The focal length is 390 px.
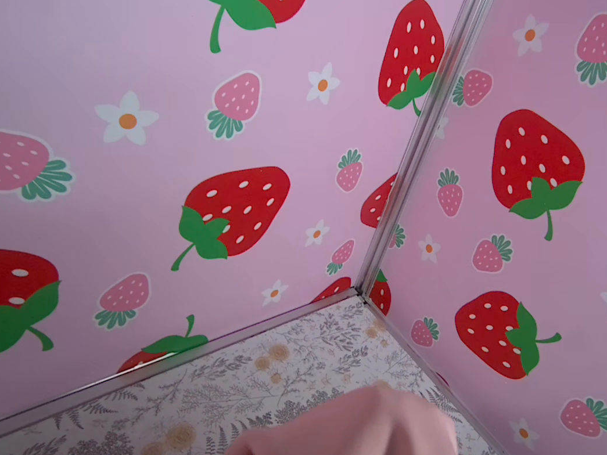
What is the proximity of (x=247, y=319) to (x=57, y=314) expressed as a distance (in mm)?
328

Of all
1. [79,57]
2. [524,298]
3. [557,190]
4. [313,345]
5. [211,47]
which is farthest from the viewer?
[313,345]

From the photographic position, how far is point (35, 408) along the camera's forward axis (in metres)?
0.66

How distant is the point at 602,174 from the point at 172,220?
0.67 meters

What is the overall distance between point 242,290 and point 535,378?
0.59 meters

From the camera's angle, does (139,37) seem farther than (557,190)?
No

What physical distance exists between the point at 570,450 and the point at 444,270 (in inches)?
15.56

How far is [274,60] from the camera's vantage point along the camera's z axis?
1.817 ft

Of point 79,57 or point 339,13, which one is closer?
point 79,57

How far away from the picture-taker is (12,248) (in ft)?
1.74

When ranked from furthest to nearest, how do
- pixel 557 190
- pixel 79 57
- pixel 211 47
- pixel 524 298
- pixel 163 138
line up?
pixel 524 298 → pixel 557 190 → pixel 163 138 → pixel 211 47 → pixel 79 57

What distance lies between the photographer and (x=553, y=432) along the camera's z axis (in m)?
0.67

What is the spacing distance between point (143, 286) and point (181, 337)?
149 mm

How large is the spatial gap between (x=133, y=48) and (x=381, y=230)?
633mm

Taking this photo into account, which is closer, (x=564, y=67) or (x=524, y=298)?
(x=564, y=67)

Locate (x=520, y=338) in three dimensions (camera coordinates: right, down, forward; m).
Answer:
(0.425, 0.207, 0.702)

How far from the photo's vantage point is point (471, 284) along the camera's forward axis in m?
0.78

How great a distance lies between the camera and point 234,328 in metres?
0.85

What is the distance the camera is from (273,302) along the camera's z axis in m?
0.87

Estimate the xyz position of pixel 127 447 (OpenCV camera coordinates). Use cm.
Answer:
(-24.1, 29.4, 63.4)

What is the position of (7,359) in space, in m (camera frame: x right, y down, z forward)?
(-0.376, 0.160, 0.611)

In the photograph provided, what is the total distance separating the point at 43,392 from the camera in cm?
67.0

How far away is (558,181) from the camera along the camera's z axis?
598 mm
